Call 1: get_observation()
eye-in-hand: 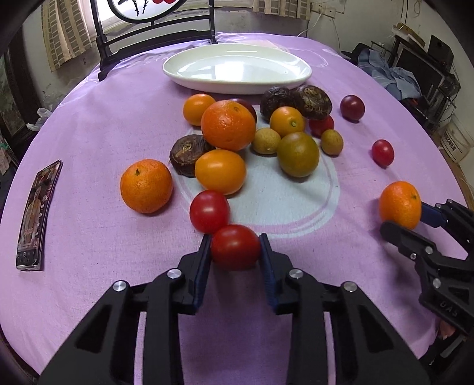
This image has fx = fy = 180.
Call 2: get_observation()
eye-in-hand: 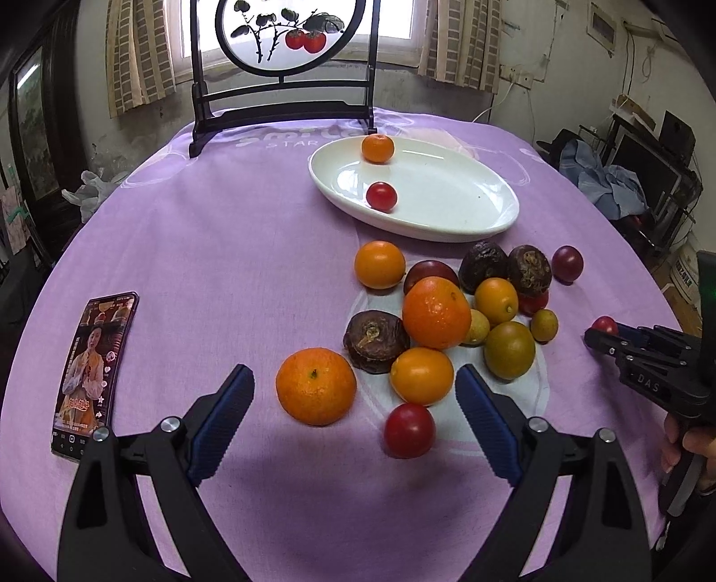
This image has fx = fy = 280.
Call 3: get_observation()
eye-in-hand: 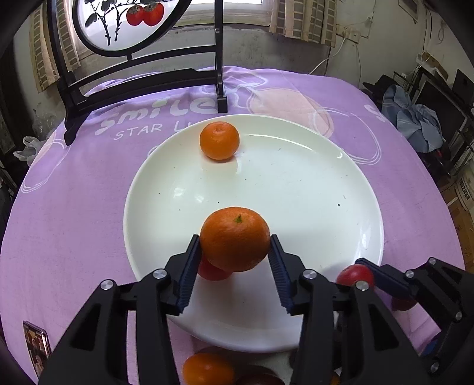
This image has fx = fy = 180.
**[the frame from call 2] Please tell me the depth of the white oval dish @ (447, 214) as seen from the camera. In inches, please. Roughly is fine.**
11 inches

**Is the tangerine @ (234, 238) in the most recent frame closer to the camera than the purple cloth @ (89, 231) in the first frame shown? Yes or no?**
yes

